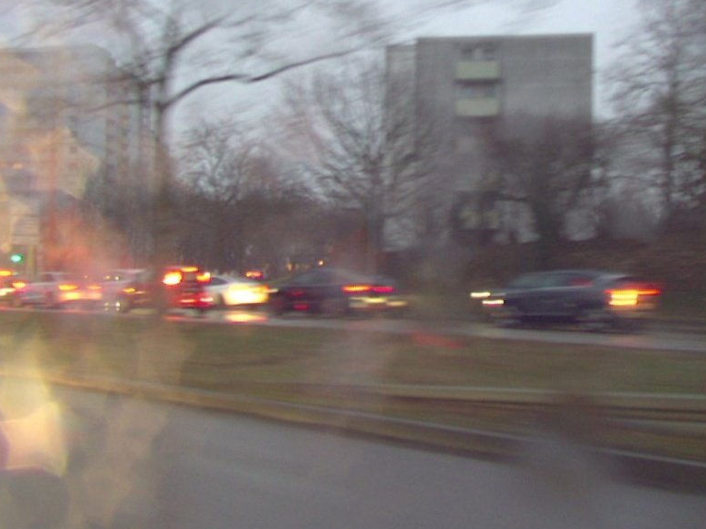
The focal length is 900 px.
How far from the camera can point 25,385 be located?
11.4 m

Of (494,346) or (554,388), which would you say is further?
(494,346)

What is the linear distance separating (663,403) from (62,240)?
190 ft

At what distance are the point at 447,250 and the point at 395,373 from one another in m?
37.1

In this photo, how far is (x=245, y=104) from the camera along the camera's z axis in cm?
1864

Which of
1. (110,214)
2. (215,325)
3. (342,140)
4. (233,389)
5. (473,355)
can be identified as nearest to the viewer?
(233,389)

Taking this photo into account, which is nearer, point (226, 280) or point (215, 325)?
point (215, 325)

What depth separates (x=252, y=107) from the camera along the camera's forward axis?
19056 millimetres

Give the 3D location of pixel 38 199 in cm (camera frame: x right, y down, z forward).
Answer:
(-2122, -432, 6260)

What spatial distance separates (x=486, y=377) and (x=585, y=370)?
131 cm

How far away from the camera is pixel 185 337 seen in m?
18.2

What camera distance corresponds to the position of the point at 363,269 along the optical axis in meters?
47.6

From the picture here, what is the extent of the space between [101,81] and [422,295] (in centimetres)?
2527

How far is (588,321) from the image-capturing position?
22.2m

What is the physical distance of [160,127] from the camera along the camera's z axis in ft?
61.8

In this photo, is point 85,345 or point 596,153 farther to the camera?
point 596,153

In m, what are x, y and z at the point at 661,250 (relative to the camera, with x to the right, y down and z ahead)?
(13.60, -0.63, 39.06)

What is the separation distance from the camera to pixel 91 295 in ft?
115

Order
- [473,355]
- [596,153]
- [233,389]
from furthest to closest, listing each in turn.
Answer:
[596,153] > [473,355] > [233,389]

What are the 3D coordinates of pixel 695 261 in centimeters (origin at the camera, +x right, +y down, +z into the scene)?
(1437, -13, 3705)

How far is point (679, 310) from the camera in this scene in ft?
112

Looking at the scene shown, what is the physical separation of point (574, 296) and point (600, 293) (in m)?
0.75

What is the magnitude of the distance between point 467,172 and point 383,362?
1080 inches
